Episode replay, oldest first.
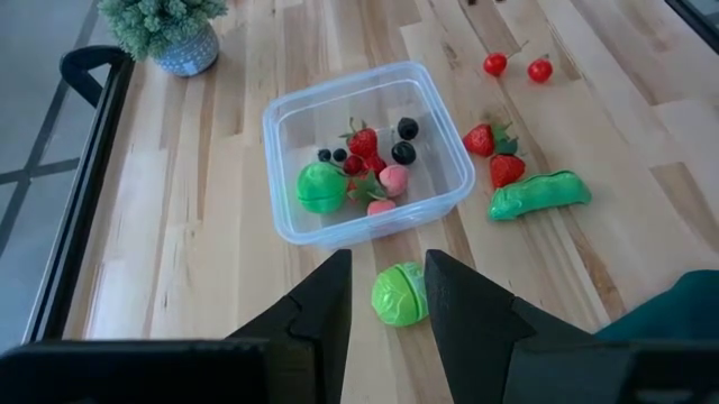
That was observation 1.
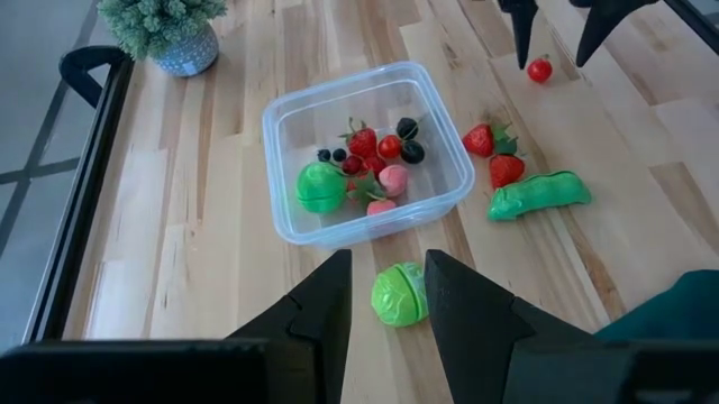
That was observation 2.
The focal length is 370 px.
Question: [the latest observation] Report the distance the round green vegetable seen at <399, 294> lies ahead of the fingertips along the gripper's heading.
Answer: 151 mm

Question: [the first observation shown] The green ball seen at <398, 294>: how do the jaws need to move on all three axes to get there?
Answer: right 18 mm, then down 110 mm, then forward 151 mm

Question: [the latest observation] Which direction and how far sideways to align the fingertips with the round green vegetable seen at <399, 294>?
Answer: right 18 mm

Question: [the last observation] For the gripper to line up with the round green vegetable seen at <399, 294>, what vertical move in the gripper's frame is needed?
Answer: down 110 mm

